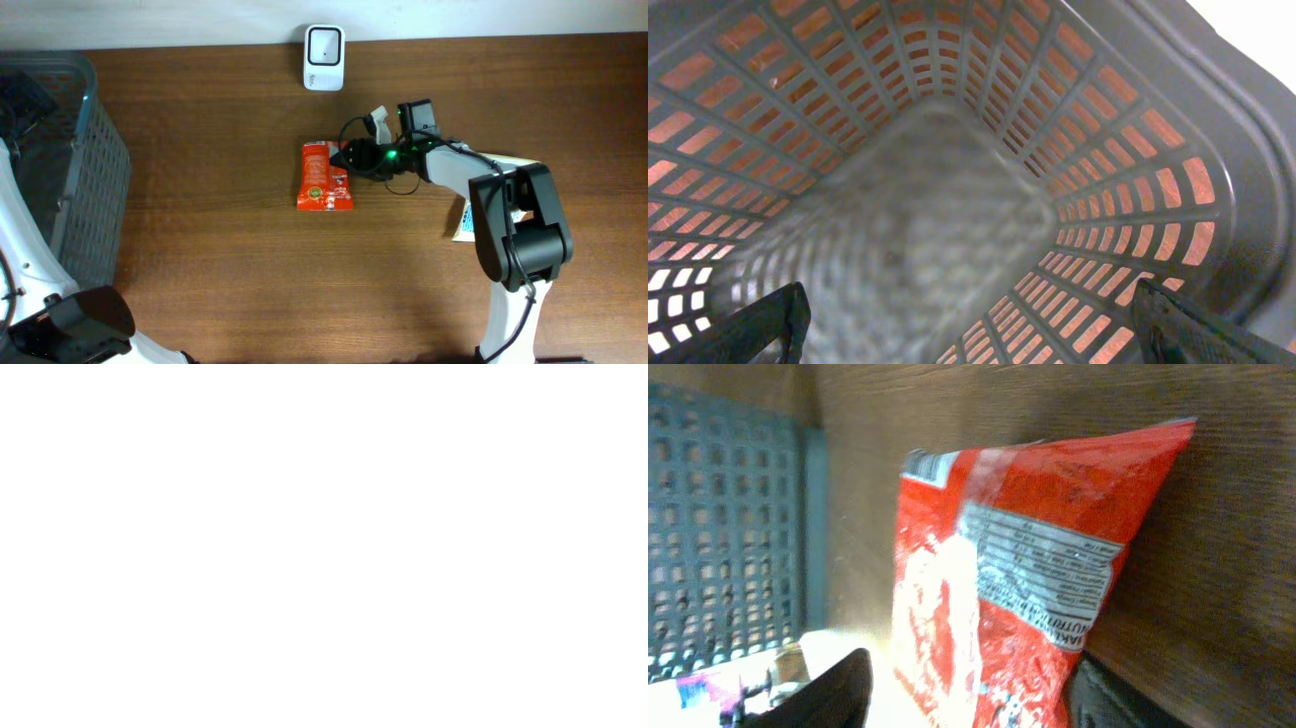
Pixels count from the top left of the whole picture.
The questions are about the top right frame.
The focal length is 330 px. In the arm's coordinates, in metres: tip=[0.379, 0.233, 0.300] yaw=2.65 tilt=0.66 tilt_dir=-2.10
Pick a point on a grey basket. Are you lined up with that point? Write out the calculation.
Grey basket: pixel (953, 181)
Where the gripper would land if it went straight down: (964, 263)
Error right in the picture ~ -0.015 m
Error up in the picture ~ 0.093 m
Picture right, in the arm's axes = (cos(yaw), sin(yaw)) = (cos(2.65), sin(2.65)) = (-0.882, 0.472)
Picture up, in the arm's axes = (-sin(yaw), cos(yaw)) = (-0.472, -0.882)
Move = error right * picture right + error up * picture up = -0.015 * (-0.882, 0.472) + 0.093 * (-0.472, -0.882) = (-0.031, -0.089) m
Target = tip + move = (0.379, 0.233) + (-0.031, -0.089) = (0.348, 0.144) m
Length of the move = sqrt((-0.031)**2 + (-0.089)**2) = 0.094 m
Lined up (within 0.02 m)? 0.094 >= 0.02, so no
